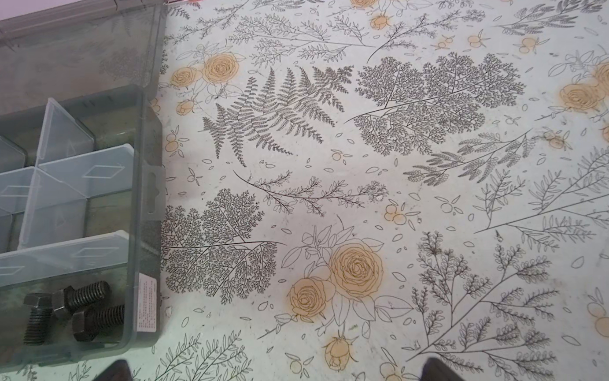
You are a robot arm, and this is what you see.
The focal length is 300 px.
Is the camera more than 0.4 meters away from the spot at pixel (16, 148)?
A: No B: Yes
A
Quick one: the spot at pixel (473, 208) or the spot at pixel (494, 66), which is farther out from the camera?
A: the spot at pixel (494, 66) B: the spot at pixel (473, 208)
A
Which is the closer of the two, the spot at pixel (526, 76) or the spot at pixel (537, 180)?
A: the spot at pixel (526, 76) B: the spot at pixel (537, 180)
B
